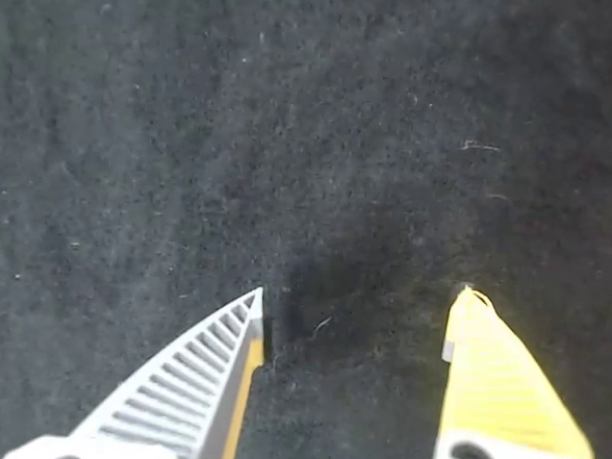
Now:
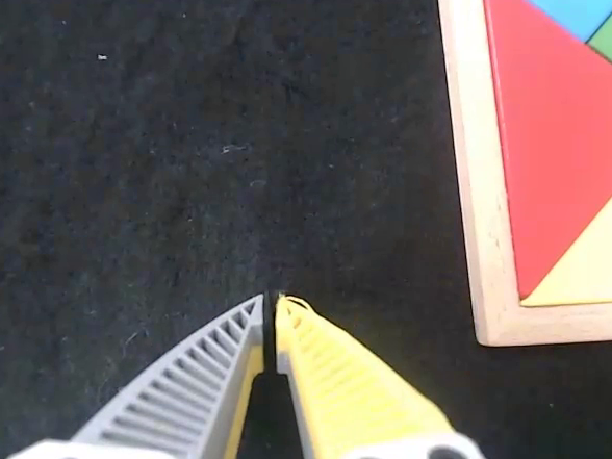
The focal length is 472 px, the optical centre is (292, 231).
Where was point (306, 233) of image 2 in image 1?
[524, 259]
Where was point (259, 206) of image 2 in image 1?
[482, 217]
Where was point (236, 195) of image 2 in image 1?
[461, 197]
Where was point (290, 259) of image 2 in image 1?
[498, 282]
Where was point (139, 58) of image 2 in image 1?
[394, 3]
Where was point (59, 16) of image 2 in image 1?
out of view
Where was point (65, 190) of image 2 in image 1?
[273, 143]
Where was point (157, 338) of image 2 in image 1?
[337, 323]
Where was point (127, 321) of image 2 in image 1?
[310, 298]
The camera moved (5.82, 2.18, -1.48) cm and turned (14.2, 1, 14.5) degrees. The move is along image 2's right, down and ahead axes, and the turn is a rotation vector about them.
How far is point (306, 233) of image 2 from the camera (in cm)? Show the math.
Match in image 1: (524, 259)
Lens distortion: small
With the camera's turn undone = (524, 259) rotated by (-14.2, -1, -14.5) degrees = (535, 318)
Disparity in x = 535 - 306 = 229 px
Pixels from centre = 535 - 292 = 243 px
Depth = (focal length * move right - pixels from centre * move ahead) / disparity = (472 * 5.82 - 243 * (-1.48)) / 229 = (2747.04 - (-359.64)) / 229 = 3106.68 / 229 = 13.6 cm
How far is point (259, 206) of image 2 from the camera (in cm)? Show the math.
Match in image 1: (482, 217)
Lens distortion: small
With the camera's turn undone = (482, 217) rotated by (-14.2, -1, -14.5) degrees = (480, 287)
Disparity in x = 480 - 259 = 221 px
Pixels from centre = 480 - 292 = 188 px
Depth = (focal length * move right - pixels from centre * move ahead) / disparity = (472 * 5.82 - 188 * (-1.48)) / 221 = (2747.04 - (-278.24)) / 221 = 3025.28 / 221 = 13.7 cm
